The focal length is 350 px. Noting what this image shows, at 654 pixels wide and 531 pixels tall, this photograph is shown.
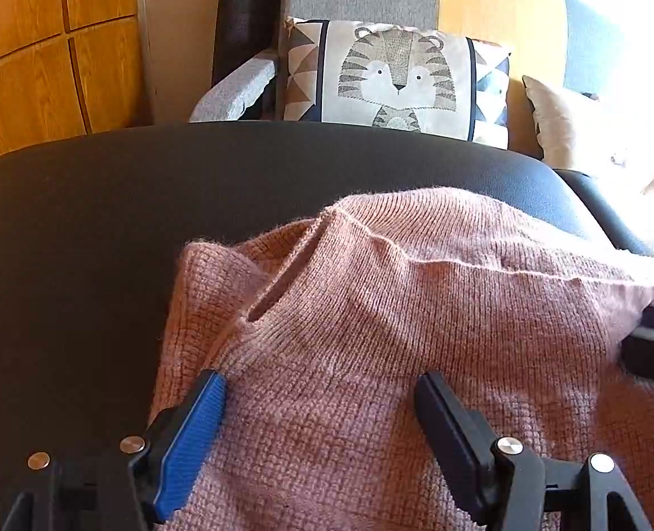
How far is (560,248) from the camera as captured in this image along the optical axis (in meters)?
0.163

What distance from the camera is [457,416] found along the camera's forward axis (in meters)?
0.087

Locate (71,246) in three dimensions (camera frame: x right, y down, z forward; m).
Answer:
(-0.184, -0.016, 0.202)

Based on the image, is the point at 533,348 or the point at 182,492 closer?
the point at 182,492

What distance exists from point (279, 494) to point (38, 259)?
23.6cm

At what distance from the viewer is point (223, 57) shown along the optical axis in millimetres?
786

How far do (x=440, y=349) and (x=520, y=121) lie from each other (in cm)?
84.2

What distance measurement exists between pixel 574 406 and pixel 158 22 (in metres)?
1.331

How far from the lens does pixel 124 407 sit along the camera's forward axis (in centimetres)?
12.7

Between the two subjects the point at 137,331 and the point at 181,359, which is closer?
the point at 181,359

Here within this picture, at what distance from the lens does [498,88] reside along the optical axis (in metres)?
0.641

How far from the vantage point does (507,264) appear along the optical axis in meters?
0.152

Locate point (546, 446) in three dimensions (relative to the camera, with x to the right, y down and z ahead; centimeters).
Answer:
(7.9, 6.3, 9.4)

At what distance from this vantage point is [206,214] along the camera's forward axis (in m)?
0.226

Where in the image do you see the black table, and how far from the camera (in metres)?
(74, 227), 0.217 metres

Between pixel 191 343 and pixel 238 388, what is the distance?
0.030m

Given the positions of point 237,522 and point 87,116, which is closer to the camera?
point 237,522

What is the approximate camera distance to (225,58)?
2.575ft
